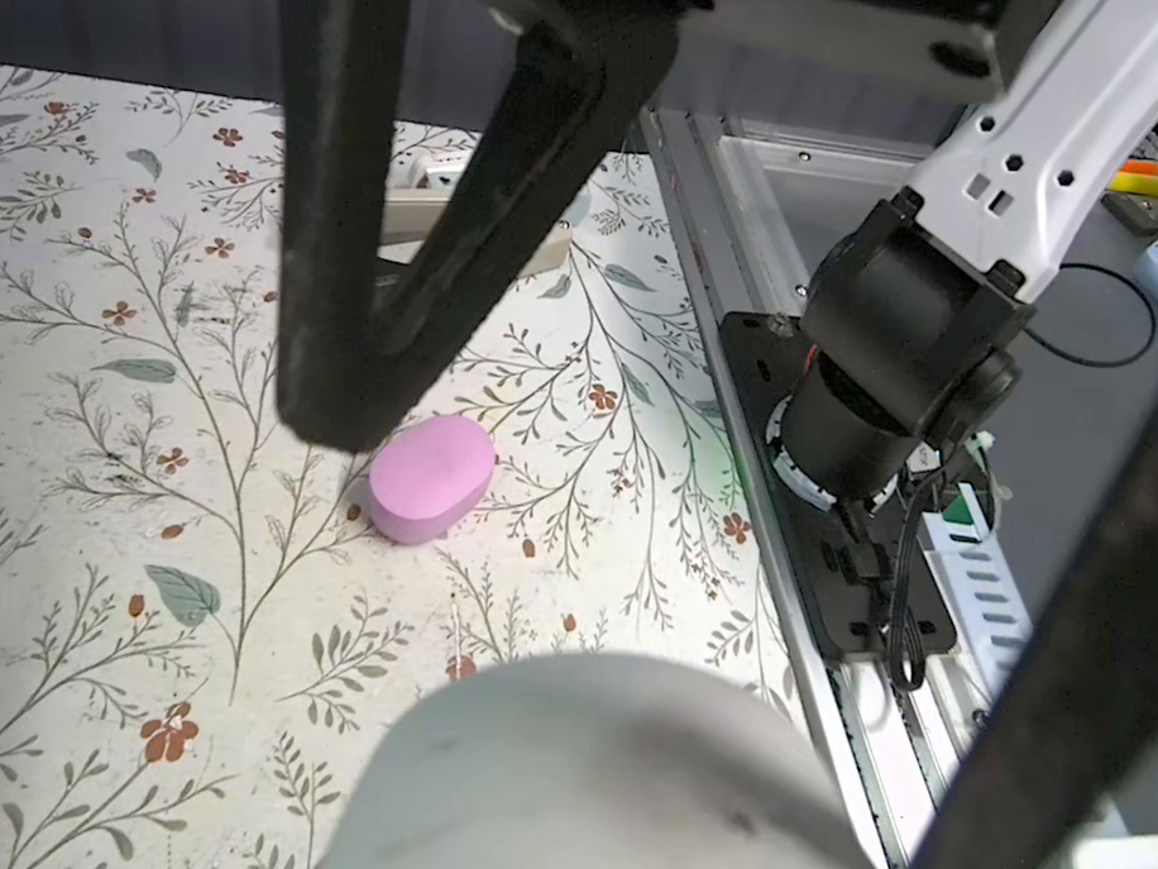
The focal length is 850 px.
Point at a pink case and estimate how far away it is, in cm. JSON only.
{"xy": [430, 476], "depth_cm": 36.8}
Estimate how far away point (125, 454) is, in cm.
36.4
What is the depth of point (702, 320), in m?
0.51
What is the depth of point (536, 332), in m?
0.47
